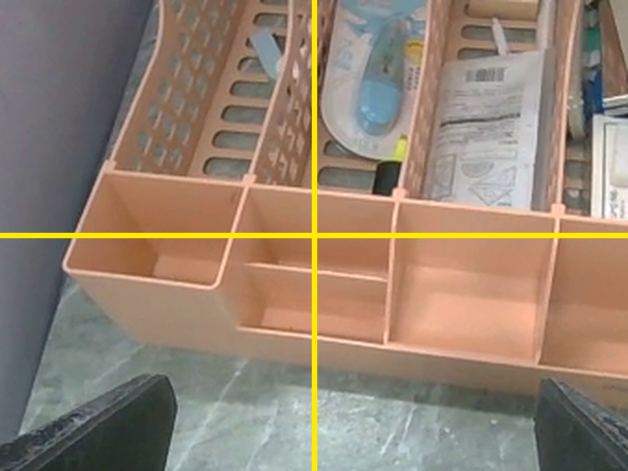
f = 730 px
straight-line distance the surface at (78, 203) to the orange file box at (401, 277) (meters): 0.253
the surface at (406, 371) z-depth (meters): 0.395
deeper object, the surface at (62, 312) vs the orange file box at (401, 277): surface at (62, 312)
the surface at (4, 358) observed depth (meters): 0.445
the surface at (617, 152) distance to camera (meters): 0.425
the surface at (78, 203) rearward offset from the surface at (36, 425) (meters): 0.099
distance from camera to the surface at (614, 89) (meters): 0.437
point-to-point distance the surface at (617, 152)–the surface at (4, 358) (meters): 0.387
